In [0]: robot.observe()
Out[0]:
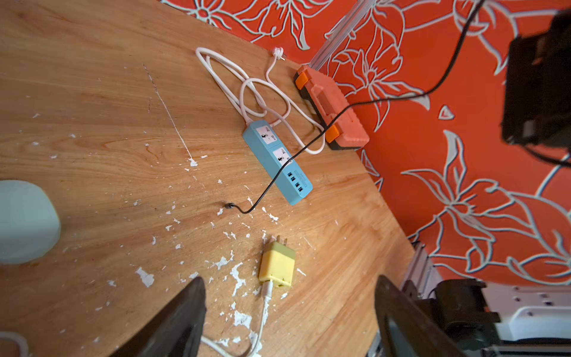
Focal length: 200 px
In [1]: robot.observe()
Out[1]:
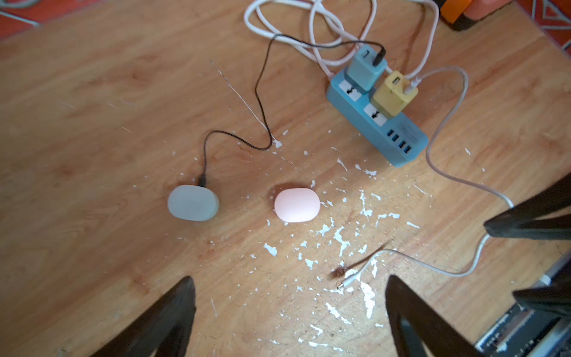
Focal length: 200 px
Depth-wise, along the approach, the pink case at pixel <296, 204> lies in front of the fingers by 6 in.
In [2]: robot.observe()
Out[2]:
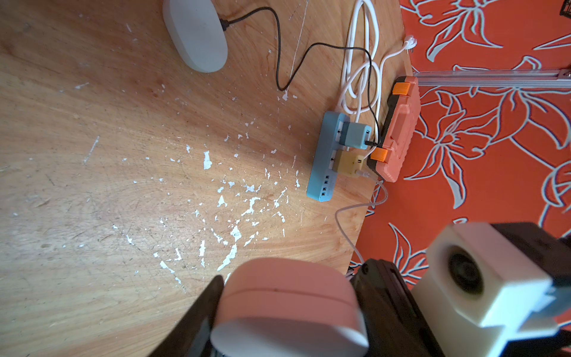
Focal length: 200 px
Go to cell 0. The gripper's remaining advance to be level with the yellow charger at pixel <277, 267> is 5 in.
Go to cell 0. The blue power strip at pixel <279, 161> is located 11 in from the end effector's fingertips.
